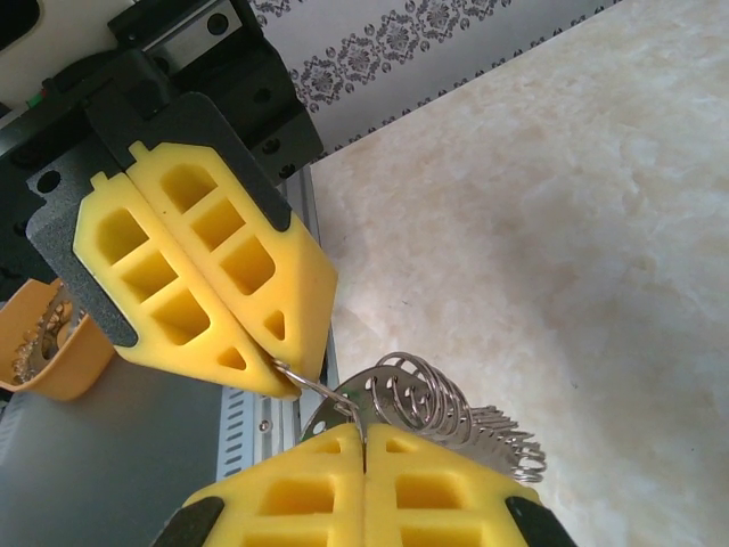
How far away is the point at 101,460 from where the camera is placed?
467 mm

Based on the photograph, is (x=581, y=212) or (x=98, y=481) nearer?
(x=581, y=212)

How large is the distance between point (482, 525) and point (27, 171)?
12.5 centimetres

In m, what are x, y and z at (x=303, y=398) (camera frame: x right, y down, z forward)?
(-0.055, 0.108, 0.403)

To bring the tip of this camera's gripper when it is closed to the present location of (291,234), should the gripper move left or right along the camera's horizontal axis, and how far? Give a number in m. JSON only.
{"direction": "left", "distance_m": 0.017}

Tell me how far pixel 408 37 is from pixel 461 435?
60.8 centimetres

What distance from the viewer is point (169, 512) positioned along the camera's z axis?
392mm

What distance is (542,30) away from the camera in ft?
2.055

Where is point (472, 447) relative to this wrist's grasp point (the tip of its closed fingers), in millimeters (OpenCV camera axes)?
(30, 14, 36)

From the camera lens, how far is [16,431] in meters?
0.570

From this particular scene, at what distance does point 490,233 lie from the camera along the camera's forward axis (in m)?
0.421

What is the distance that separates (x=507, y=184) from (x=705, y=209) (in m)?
0.166

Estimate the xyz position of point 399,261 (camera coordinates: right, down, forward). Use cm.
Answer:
(3.5, -1.7, 45.0)

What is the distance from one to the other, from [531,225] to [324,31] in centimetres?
38.6

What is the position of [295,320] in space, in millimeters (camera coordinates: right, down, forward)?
(-16, 10, 101)

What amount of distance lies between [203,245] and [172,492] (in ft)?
1.277

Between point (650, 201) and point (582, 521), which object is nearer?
point (582, 521)

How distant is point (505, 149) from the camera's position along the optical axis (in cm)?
48.0

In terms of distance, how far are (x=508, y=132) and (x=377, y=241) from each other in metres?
0.190

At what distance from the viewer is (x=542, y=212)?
40.8 centimetres

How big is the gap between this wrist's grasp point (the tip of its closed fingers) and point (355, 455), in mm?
18

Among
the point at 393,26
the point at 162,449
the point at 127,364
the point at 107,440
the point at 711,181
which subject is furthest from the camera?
the point at 393,26

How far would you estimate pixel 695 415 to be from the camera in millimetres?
265

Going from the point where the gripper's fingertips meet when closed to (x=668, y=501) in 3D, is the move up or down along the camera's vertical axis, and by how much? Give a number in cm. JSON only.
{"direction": "down", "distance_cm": 9.0}

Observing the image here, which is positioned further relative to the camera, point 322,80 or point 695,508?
point 322,80

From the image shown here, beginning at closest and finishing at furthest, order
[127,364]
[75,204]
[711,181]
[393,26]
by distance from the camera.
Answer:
[75,204] → [711,181] → [127,364] → [393,26]

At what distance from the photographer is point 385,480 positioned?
6.8cm
